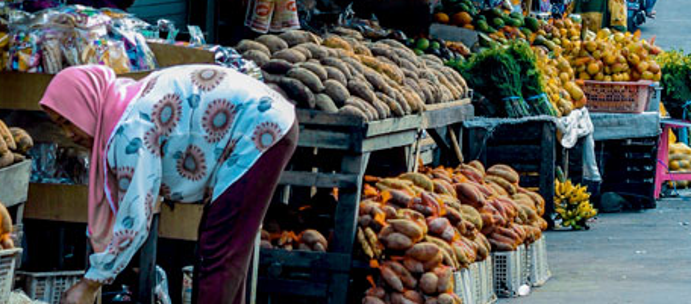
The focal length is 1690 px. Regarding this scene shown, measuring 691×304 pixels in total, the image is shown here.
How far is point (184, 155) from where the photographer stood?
6237mm

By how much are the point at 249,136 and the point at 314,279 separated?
2563 mm

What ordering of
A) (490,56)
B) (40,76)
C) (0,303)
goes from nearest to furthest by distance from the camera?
(0,303), (40,76), (490,56)

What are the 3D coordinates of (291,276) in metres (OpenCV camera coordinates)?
(-0.28, 0.65, 8.80)

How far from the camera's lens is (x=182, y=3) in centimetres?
1256

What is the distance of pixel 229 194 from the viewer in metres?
6.32

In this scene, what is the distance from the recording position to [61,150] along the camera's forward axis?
783 cm

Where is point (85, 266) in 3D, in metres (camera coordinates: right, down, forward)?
(-1.21, 0.54, 7.88)

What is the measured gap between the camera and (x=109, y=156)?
6.04 metres

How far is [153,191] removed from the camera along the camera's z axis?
240 inches

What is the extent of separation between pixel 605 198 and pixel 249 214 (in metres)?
8.15

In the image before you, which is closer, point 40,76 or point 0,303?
point 0,303

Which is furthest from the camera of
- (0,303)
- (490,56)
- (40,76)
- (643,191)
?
(643,191)

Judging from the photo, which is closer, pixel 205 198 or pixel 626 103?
pixel 205 198

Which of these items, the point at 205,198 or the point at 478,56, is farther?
the point at 478,56

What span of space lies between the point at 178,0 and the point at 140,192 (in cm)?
663

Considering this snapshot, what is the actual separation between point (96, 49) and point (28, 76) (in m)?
0.36

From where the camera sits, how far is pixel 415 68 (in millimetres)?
10288

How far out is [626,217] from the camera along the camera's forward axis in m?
13.7

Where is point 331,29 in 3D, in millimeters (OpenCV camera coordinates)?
(-98, -840, 11545)

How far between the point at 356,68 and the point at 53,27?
6.63 ft

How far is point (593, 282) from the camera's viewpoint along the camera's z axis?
1016 cm

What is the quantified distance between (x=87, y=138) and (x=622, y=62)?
867cm
